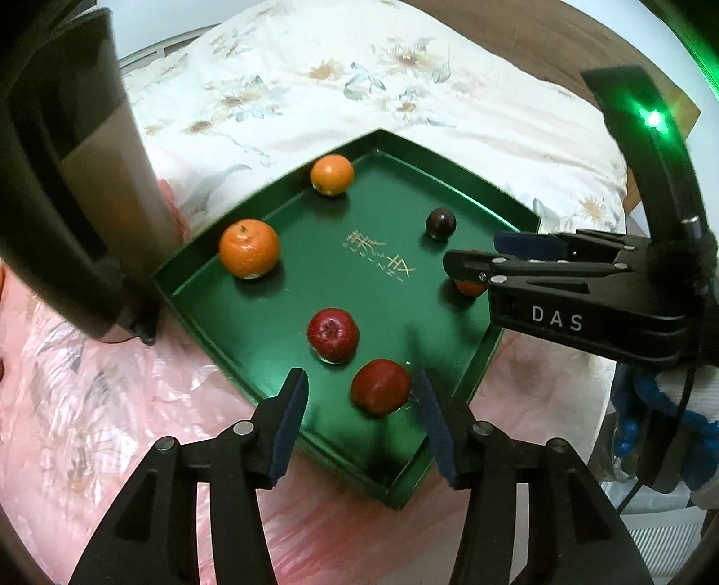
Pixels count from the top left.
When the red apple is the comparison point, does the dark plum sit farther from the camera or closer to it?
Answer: Farther.
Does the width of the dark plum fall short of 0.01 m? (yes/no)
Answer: No.
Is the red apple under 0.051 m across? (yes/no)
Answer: Yes.
